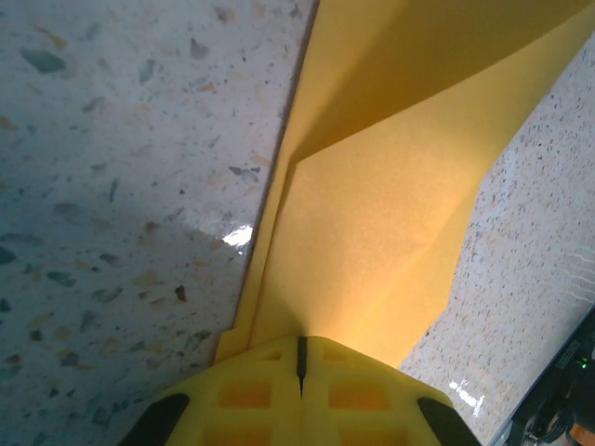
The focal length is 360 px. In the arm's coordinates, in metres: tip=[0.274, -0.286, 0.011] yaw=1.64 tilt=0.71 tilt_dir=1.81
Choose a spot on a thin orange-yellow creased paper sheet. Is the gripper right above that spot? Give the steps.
Thin orange-yellow creased paper sheet: pixel (416, 88)
Going straight down, the gripper lands at: (296, 350)
Error right in the picture: about 0.032 m
Error up in the picture: about 0.064 m
Picture right, in the arm's axes = (cos(yaw), sin(yaw)) = (cos(1.64), sin(1.64)) = (-0.069, 0.998)
Picture up, in the arm's axes = (-sin(yaw), cos(yaw)) = (-0.998, -0.069)
Move = error right * picture right + error up * picture up = 0.032 * (-0.069, 0.998) + 0.064 * (-0.998, -0.069) = (-0.066, 0.028) m
Goal = tip + move = (0.274, -0.286) + (-0.066, 0.028) = (0.208, -0.258) m
Length of the move = sqrt((-0.066)^2 + 0.028^2) = 0.072 m
Lined up (within 0.02 m)? 0.072 >= 0.02, so no
